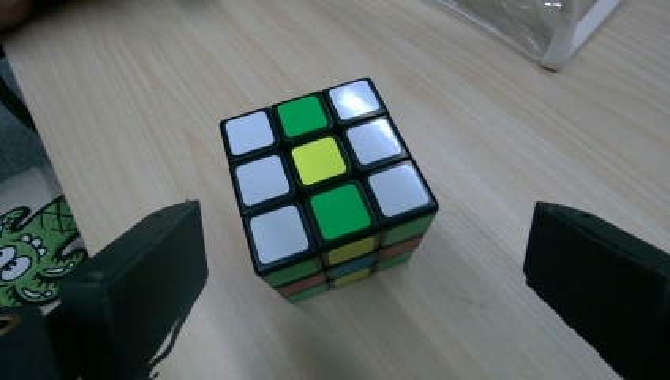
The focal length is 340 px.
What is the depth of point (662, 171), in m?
0.161
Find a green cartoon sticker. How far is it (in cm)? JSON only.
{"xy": [30, 244], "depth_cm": 25.4}
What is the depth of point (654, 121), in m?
0.174
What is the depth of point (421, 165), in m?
0.171
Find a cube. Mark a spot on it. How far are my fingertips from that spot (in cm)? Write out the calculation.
Where the fingertips would meet: at (361, 209), depth ≈ 11.2 cm
Cube: at (329, 186), depth ≈ 10.6 cm
Forward = object depth − fingertip depth = 10.6 − 11.2 = -0.6 cm
Right of the fingertips ≈ -1.0 cm
Down from the fingertips ≈ -0.8 cm
Total distance = √(forward² + right² + down²) = √((-0.6)² + (-1.0)² + (-0.8)²) = 1.4 cm
